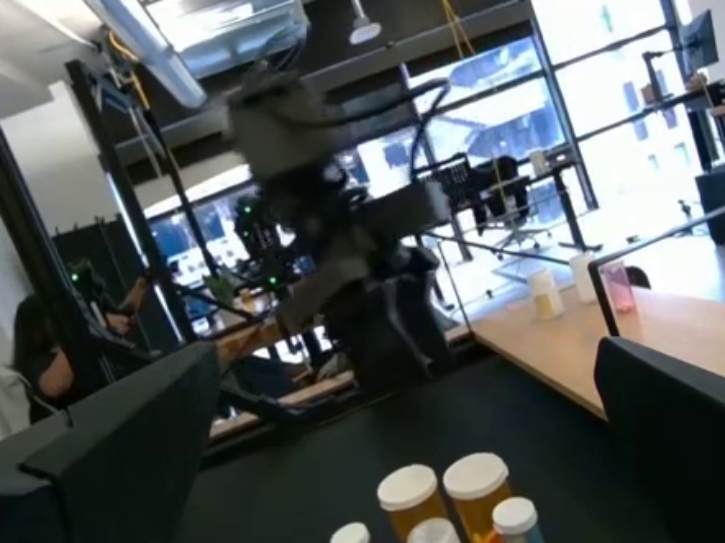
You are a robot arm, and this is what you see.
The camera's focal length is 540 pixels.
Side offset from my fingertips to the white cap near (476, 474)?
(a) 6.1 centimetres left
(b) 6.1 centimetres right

(b)

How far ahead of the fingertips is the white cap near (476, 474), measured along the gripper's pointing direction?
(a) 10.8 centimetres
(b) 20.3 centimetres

(b)

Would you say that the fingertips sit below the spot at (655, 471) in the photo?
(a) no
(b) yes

(a)

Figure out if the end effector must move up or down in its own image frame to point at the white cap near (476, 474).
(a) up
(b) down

(b)

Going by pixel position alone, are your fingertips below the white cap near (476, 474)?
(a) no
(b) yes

(a)

